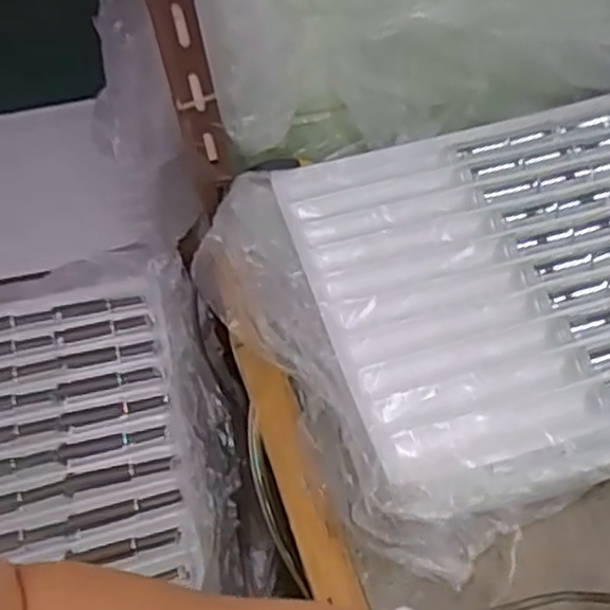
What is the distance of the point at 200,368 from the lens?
0.667m

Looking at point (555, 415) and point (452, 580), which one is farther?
point (555, 415)

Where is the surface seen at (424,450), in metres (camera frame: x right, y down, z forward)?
(0.075, 0.092, 0.459)

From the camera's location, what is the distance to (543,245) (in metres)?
0.572

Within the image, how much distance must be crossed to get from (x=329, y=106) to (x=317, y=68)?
38 mm

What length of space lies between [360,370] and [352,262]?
10.1 centimetres

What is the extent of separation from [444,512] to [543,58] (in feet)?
1.301

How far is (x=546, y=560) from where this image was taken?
0.446 m

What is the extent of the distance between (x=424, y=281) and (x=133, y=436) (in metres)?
0.251

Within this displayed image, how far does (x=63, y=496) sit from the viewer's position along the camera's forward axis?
1.861 feet

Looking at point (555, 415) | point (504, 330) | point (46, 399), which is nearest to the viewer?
point (555, 415)

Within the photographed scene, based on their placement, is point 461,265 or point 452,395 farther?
point 461,265

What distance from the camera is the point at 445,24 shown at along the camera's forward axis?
2.003ft

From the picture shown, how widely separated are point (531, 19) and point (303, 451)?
37.8 centimetres

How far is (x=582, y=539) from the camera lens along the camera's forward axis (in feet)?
1.458

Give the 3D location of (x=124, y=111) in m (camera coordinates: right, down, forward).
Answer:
(-0.125, -0.136, 0.574)

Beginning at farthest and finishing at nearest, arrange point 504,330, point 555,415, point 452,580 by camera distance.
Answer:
point 504,330 → point 555,415 → point 452,580

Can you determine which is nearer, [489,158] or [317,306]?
[317,306]

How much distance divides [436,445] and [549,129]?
0.341 m

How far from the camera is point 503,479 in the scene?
435 mm

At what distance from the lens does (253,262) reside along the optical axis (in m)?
0.554

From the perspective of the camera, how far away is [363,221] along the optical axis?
0.600 metres

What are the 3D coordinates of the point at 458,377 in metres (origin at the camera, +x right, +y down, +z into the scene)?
(0.105, 0.050, 0.499)
